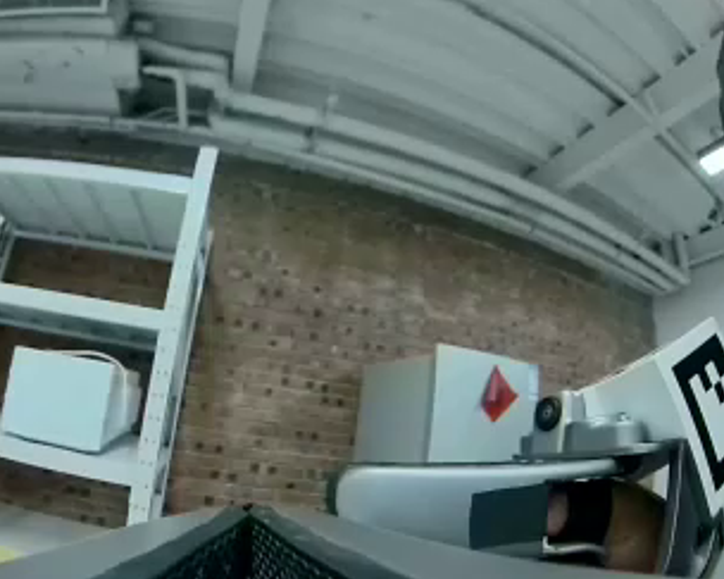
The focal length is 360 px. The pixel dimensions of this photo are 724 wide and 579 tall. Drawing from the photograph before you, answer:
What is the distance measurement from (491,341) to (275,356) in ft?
4.256

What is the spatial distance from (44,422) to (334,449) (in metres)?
1.268

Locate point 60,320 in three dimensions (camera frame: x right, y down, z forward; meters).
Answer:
(-1.144, 0.102, 1.067)

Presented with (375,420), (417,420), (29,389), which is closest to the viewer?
(29,389)

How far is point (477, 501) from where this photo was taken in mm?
117

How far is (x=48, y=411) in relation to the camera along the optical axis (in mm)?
668

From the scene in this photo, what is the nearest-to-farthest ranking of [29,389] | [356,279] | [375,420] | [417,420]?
[29,389]
[417,420]
[375,420]
[356,279]

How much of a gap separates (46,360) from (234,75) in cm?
150.3

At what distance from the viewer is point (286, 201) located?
1898 millimetres

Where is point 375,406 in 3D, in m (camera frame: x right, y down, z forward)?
(0.069, 0.489, 1.523)

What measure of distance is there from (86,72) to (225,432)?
5.911 feet

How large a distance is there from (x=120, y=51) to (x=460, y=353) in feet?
5.941

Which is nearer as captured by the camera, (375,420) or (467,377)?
(467,377)

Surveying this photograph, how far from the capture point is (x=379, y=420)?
4.789 feet

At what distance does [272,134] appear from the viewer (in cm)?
165.1

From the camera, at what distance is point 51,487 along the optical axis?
3.330 ft

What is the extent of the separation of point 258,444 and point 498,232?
2003 mm

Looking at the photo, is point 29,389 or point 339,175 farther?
point 339,175

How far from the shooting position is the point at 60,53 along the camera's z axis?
3.545 ft

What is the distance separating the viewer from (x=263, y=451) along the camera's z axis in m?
1.483

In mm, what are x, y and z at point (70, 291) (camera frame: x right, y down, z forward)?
(-1297, -16, 1280)

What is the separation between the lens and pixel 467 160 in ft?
6.204

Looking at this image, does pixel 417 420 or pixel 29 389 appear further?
pixel 417 420
